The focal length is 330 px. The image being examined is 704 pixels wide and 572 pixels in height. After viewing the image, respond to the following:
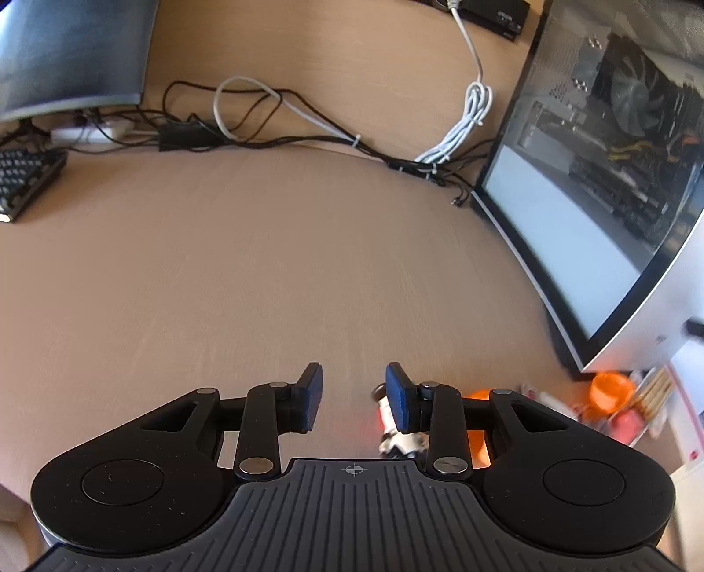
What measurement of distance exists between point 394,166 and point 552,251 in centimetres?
32.3

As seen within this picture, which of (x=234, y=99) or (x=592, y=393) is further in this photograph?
(x=234, y=99)

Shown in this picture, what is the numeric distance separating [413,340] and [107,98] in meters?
0.507

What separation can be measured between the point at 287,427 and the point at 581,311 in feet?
1.046

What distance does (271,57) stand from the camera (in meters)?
0.409

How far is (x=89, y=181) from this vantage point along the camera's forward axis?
32.0cm

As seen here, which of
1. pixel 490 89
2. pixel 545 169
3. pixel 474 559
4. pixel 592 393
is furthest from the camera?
pixel 490 89

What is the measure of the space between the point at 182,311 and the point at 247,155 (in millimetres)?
328

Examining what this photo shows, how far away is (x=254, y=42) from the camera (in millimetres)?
384

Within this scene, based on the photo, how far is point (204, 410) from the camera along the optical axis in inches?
3.10

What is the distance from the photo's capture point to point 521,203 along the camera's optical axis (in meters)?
0.407

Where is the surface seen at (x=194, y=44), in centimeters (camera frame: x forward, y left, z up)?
(36.4, 25.9, 39.8)

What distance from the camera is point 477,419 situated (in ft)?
0.296

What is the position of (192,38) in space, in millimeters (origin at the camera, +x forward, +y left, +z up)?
(357, 261, 406)

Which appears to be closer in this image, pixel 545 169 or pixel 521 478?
pixel 521 478

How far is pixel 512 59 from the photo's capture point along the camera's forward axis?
40.5cm

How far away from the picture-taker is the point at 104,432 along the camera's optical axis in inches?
5.68

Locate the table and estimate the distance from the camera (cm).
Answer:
(264, 273), 28.5 cm

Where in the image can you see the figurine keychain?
(387, 422)
